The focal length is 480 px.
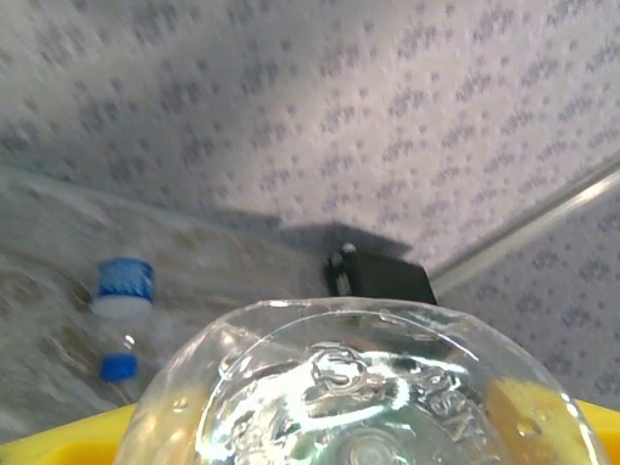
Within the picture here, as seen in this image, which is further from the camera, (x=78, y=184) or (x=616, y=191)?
(x=616, y=191)

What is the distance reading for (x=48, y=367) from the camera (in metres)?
0.448

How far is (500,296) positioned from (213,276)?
566 millimetres

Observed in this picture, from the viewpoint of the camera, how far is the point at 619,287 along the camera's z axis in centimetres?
74.5

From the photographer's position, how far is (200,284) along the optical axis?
2.002ft

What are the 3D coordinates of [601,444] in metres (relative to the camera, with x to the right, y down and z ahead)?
(0.042, 0.030, 0.065)

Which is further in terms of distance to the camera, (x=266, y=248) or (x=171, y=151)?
(x=266, y=248)

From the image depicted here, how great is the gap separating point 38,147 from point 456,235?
68.5 centimetres

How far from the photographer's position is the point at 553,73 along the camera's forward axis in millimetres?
587

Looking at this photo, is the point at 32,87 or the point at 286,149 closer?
the point at 32,87

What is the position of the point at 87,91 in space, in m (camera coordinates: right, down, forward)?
(-0.223, -0.141, 0.489)

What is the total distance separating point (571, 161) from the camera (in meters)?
0.761

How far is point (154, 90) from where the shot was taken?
503 mm

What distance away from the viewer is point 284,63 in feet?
1.654

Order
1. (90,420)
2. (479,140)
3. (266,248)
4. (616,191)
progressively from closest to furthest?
1. (90,420)
2. (479,140)
3. (266,248)
4. (616,191)

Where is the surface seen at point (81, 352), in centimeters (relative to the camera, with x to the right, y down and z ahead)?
(-22.1, 11.6, 47.4)

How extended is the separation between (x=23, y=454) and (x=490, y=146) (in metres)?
0.706

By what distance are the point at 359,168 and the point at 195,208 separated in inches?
9.29

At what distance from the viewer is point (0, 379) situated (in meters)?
0.419

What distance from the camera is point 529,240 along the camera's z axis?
88.0 cm

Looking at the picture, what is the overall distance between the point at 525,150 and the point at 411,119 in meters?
0.224

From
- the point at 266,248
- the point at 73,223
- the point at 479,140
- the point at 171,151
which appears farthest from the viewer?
the point at 266,248

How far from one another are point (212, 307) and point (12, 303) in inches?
8.43
